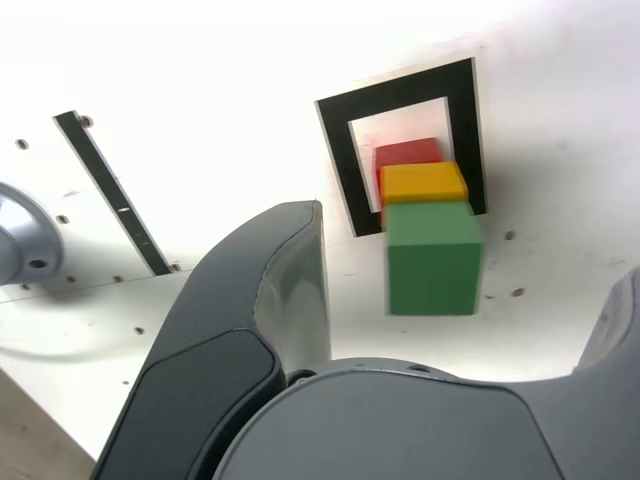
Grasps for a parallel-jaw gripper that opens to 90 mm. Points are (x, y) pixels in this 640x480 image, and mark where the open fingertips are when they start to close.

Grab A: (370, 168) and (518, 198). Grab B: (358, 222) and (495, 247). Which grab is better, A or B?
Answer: B

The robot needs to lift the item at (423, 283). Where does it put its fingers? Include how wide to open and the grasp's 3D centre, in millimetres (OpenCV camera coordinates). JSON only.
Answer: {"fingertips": [[363, 244], [492, 238]], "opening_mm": 62, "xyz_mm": [55, 0, 195]}

